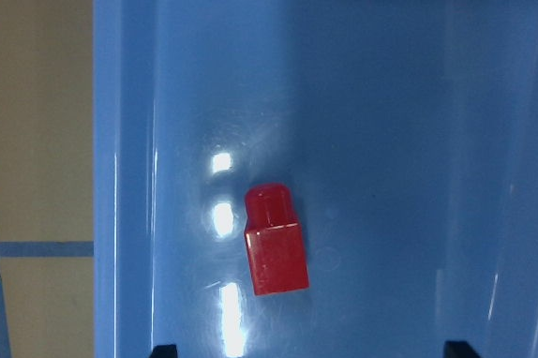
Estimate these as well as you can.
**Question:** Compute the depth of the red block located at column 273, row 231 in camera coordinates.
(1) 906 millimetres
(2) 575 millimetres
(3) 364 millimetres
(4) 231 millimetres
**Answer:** 4

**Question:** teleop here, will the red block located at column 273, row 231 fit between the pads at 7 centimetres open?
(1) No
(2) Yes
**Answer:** 2

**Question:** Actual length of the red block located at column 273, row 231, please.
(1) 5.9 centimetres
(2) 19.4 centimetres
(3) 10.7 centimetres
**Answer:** 1

